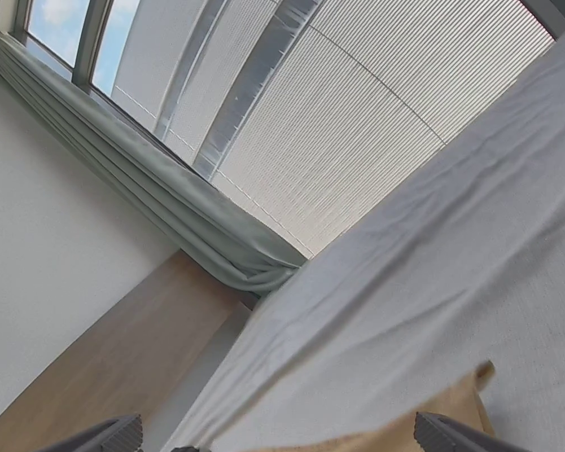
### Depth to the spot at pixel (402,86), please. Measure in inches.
35.0in

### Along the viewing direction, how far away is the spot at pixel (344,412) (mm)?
280mm

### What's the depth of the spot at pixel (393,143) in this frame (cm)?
97.7cm

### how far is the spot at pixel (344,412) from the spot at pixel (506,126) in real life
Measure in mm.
588mm

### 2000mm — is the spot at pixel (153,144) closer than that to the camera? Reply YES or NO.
YES

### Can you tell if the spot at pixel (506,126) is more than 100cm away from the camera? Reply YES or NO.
NO

